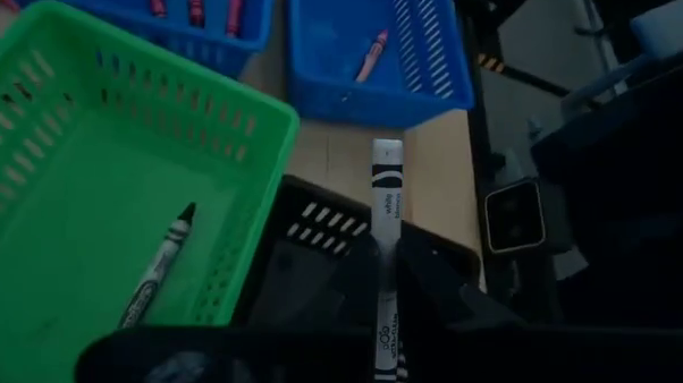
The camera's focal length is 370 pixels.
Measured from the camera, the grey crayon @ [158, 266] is 6.8 inches away.
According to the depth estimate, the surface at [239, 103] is 6.8 inches from the camera.
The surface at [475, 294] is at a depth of 2.7 inches.
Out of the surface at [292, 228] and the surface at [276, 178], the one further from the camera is the surface at [292, 228].
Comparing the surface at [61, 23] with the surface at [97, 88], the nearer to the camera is the surface at [61, 23].
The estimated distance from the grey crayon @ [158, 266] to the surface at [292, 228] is 2.5 inches.
